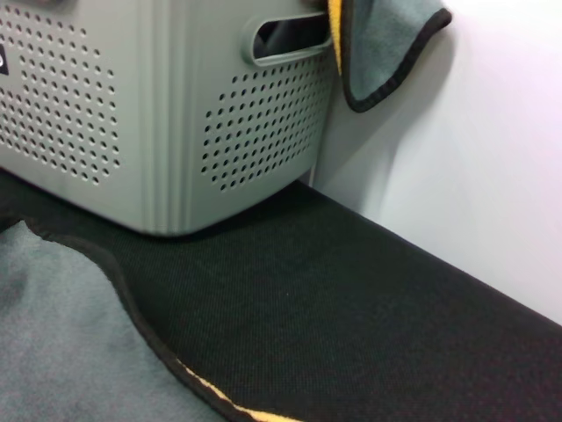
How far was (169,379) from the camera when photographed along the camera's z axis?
274 millimetres

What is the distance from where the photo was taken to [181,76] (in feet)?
1.05

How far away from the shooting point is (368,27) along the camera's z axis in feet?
1.37

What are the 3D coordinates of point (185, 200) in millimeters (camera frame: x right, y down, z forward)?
(-71, -9, 371)

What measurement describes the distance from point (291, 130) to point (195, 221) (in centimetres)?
11.6

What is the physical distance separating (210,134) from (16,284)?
150 mm

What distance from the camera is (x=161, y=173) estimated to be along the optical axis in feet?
1.16

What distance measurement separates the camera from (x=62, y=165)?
392 mm

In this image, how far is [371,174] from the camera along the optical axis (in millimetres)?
504

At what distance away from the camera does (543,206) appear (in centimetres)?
39.0

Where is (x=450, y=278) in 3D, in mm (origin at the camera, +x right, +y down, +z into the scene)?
(120, 47, 392)

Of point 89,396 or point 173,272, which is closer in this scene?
point 89,396

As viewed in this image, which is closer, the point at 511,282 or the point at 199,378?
the point at 199,378

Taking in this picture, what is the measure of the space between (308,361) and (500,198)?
0.694ft

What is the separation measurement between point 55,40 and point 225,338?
215 millimetres

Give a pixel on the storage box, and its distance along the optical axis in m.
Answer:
(176, 115), 0.333 m

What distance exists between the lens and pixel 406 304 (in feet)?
1.18

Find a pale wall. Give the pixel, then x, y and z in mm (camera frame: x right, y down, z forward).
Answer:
(492, 158), at (157, -42, 409)
